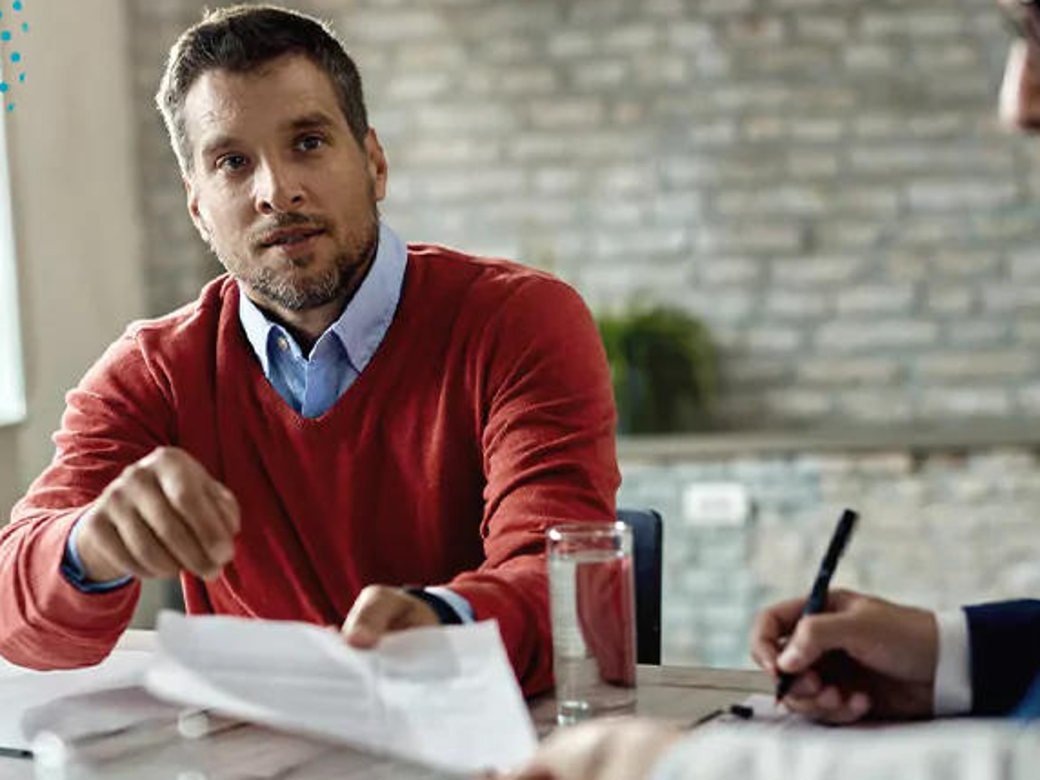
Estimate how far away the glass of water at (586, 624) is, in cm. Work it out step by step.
Edge pixels: (587, 522), (599, 717)
Real span ~ 15.1 cm
Apparent span = sqrt((599 - 587)**2 + (717 - 522)**2) = 195 px
Focal length ~ 1630 px
Depth = focal length * real span / apparent span = 1630 * 15.1 / 195 = 126.2 cm
